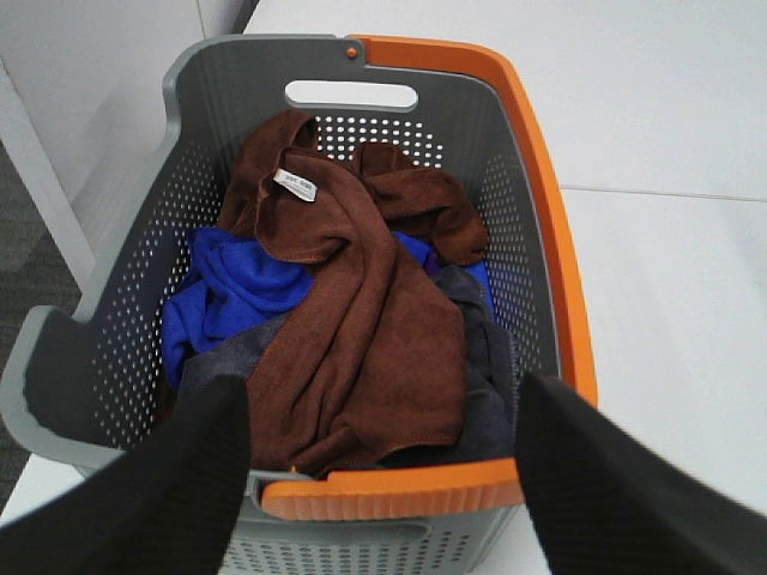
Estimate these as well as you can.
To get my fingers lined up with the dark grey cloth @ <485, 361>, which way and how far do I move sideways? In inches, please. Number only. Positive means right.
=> 2.9
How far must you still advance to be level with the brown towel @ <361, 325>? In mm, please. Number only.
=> 250
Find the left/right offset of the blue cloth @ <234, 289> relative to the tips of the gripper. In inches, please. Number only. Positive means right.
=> -4.1
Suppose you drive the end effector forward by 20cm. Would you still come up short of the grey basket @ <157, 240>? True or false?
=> True
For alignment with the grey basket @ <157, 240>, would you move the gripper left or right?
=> left
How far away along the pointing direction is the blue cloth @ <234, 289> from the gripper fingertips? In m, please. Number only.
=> 0.297
